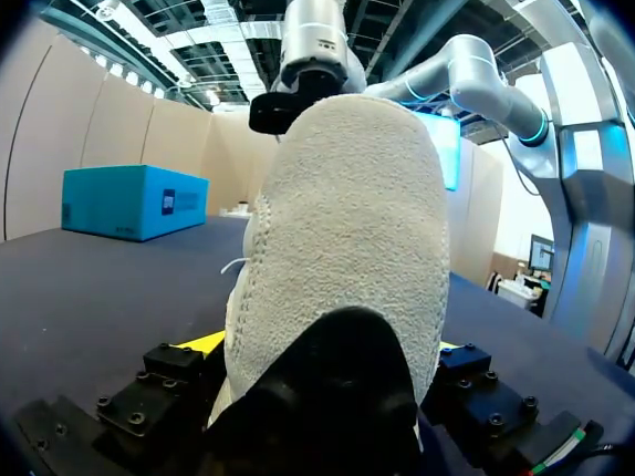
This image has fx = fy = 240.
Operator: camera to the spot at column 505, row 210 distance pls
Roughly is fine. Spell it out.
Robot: Two hundred twenty-seven centimetres.
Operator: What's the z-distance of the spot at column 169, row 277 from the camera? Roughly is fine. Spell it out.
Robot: Twenty-three centimetres.
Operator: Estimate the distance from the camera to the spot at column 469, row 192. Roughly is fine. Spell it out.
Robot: Two hundred fourteen centimetres.
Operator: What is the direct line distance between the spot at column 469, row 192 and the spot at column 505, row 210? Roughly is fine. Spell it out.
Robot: Seventy-six centimetres.
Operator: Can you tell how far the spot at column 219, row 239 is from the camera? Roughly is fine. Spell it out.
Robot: Forty-eight centimetres.
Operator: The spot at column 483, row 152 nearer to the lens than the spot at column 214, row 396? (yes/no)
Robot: No.
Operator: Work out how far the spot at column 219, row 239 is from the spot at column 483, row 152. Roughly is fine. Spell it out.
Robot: Two hundred ninety-five centimetres.
